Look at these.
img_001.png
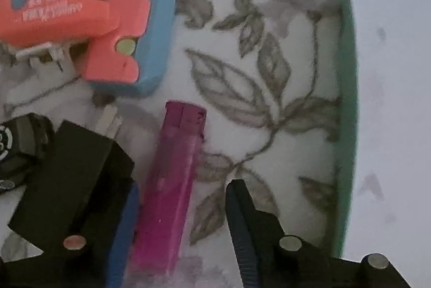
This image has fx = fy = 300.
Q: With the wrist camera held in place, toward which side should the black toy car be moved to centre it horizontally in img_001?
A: right
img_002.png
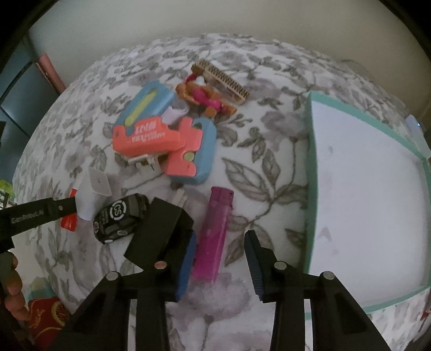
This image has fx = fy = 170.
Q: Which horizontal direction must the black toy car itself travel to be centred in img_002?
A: right
